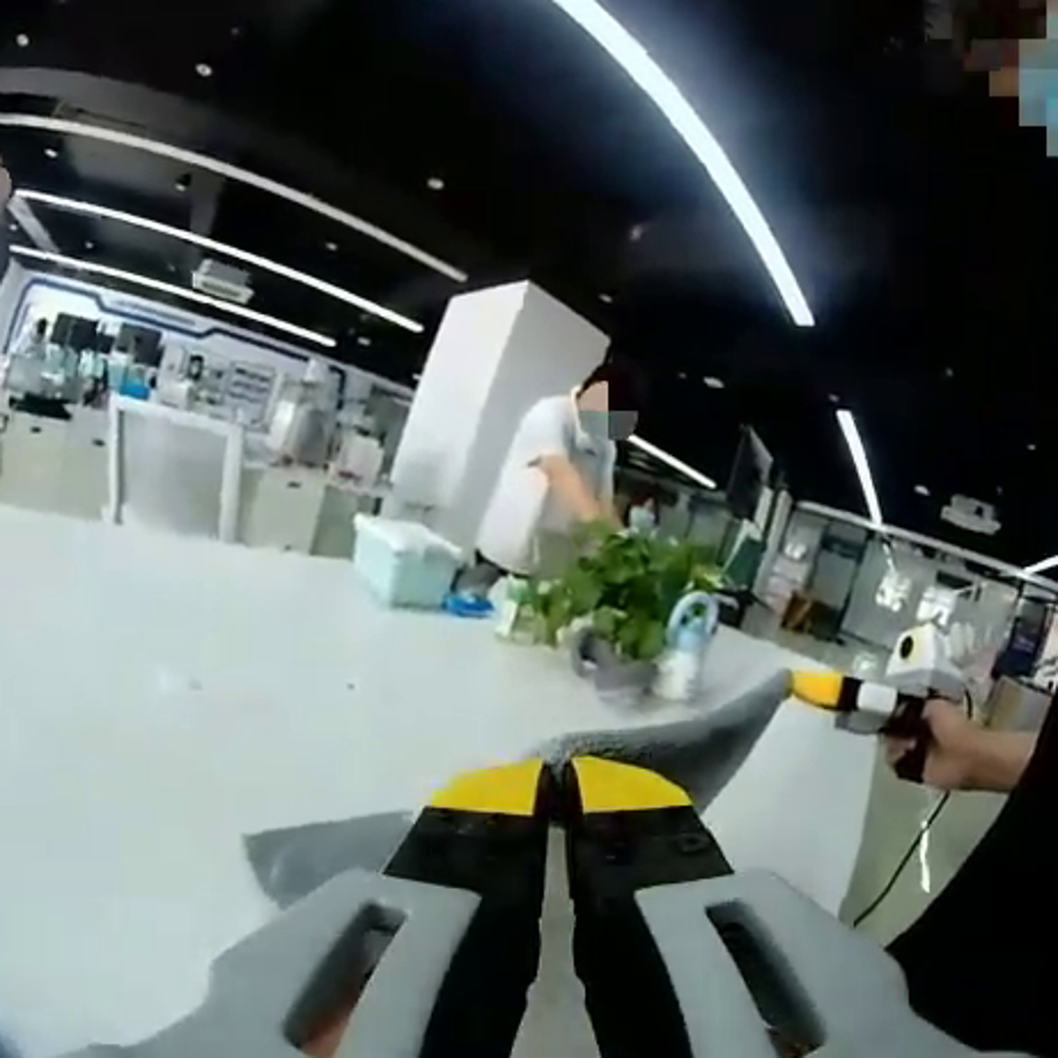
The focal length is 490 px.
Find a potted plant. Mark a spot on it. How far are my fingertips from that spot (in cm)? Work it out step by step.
Where the fingertips would meet: at (564, 725), depth ≈ 12.4 cm
Potted plant: at (609, 604), depth ≈ 87.5 cm
Forward = object depth − fingertip depth = 87.5 − 12.4 = 75.1 cm
Right of the fingertips ≈ 6.6 cm
Down from the fingertips ≈ 7.0 cm
Straight-line distance = √(forward² + right² + down²) = √(75.1² + 6.6² + 7.0²) = 75.7 cm
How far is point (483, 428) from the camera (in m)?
3.410
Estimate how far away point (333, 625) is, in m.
0.699
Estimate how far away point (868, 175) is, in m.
1.377
